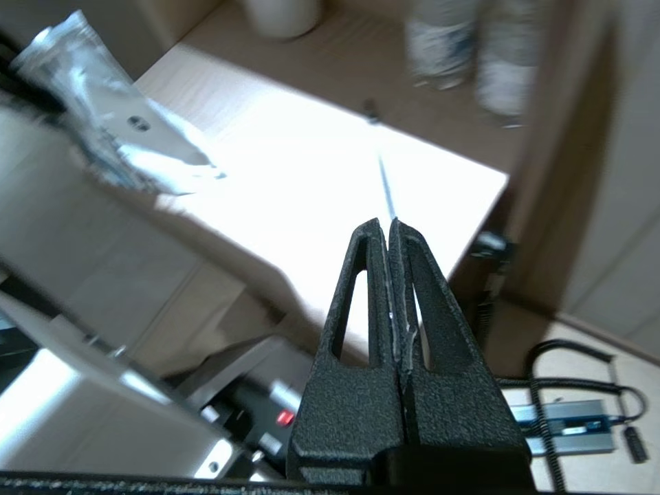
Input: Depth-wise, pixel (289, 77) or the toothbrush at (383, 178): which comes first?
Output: the toothbrush at (383, 178)
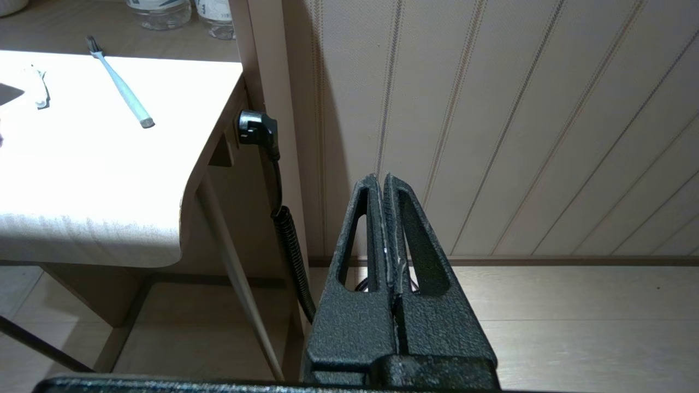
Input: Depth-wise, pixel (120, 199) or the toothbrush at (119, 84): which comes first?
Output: pixel (120, 199)
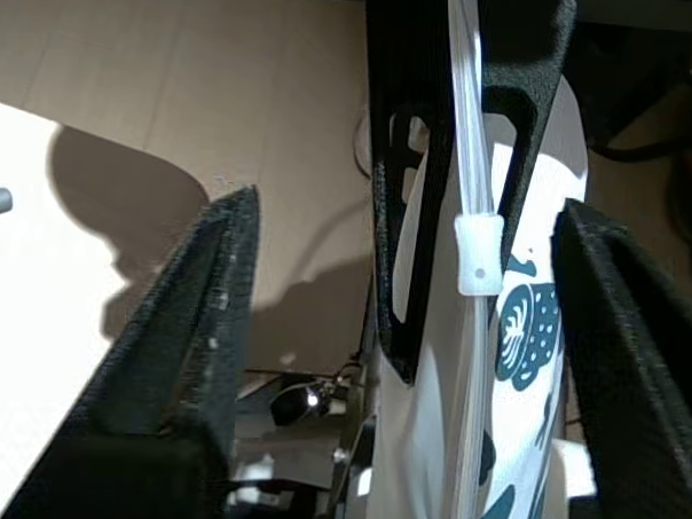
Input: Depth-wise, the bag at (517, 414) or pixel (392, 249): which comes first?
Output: pixel (392, 249)
